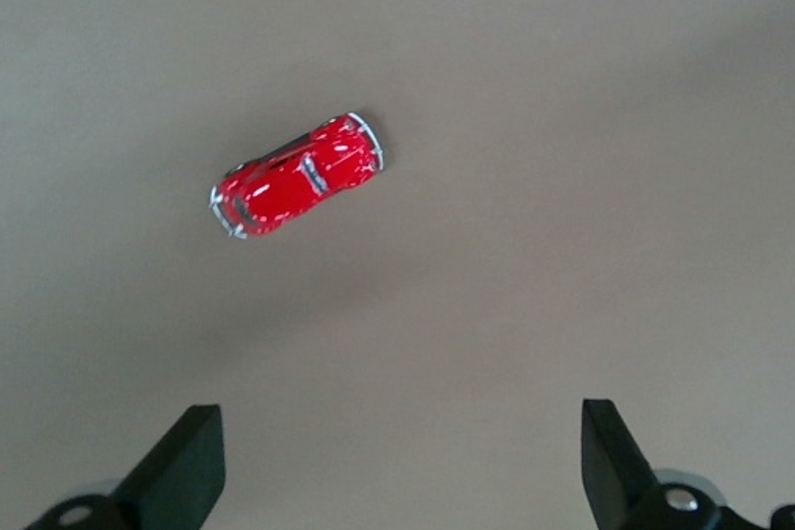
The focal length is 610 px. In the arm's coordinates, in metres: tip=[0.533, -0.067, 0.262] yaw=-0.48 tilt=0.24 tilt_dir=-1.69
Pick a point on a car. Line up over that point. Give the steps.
Car: pixel (267, 192)
Spot straight below the gripper: (392, 154)
Error right in the picture ≈ -0.081 m
Error up in the picture ≈ -0.012 m
Picture right, in the arm's axes = (cos(yaw), sin(yaw)) = (cos(-0.48), sin(-0.48)) = (0.887, -0.462)
Picture up, in the arm's axes = (-sin(yaw), cos(yaw)) = (0.462, 0.887)
Move = error right * picture right + error up * picture up = -0.081 * (0.887, -0.462) + (-0.012) * (0.462, 0.887) = (-0.077, 0.027) m
New position = tip + move = (0.533, -0.067) + (-0.077, 0.027) = (0.456, -0.040) m
Distance to move = sqrt((-0.077)^2 + 0.027^2) = 0.082 m
Lined up before the move (within 0.02 m)? 0.082 >= 0.02, so no
